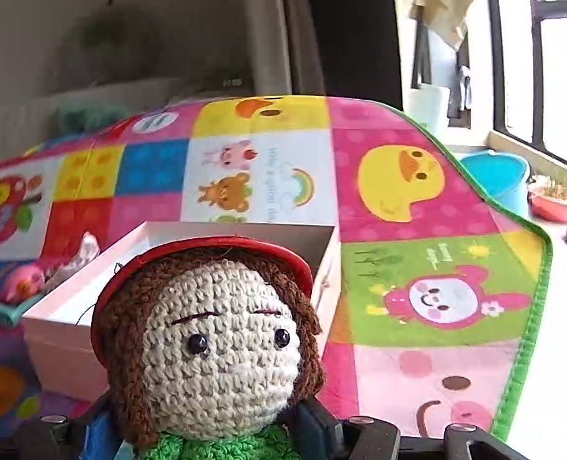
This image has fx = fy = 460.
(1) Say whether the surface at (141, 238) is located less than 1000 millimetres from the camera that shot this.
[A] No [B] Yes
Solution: B
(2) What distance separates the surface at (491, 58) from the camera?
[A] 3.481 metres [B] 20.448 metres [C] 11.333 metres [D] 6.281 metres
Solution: A
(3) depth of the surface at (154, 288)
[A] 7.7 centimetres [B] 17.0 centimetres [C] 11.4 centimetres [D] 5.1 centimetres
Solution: C
